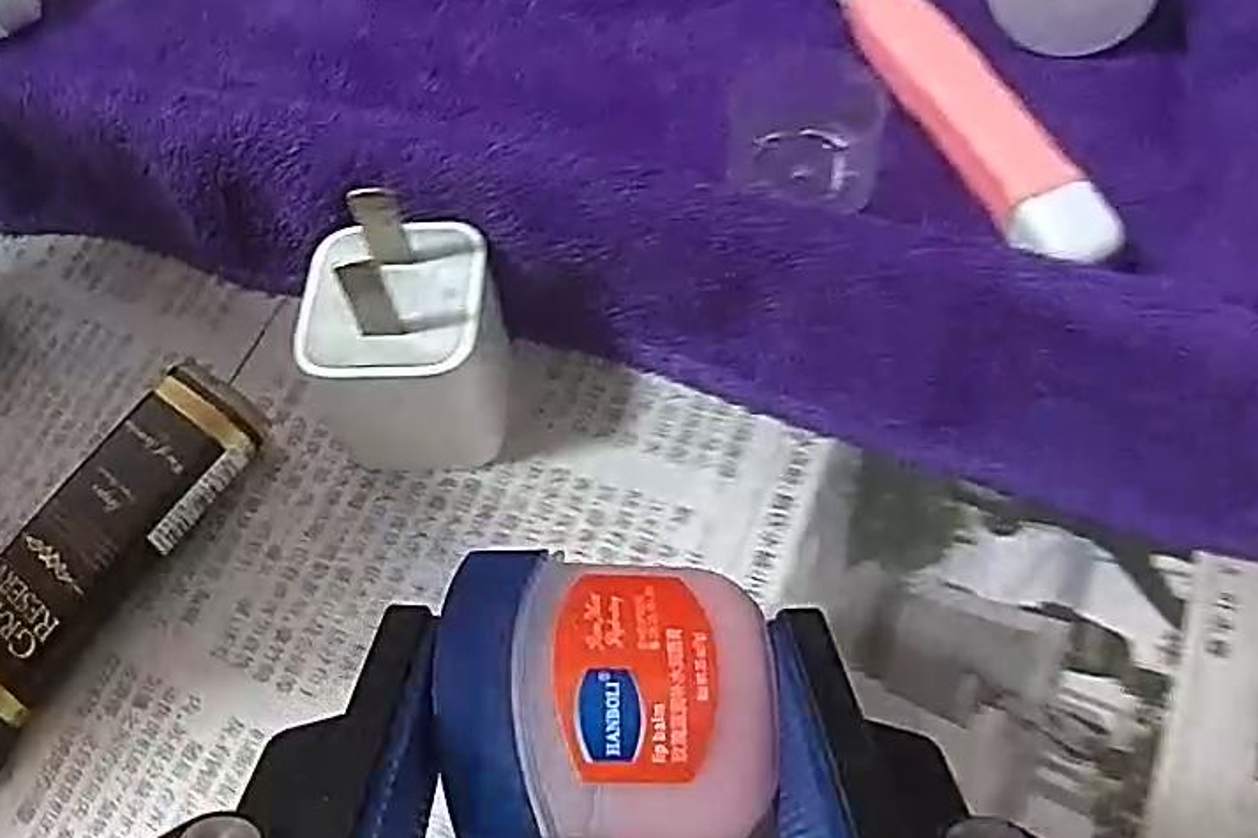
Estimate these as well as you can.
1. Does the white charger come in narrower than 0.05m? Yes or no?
yes
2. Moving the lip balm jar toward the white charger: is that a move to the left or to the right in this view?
left
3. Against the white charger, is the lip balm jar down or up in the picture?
down
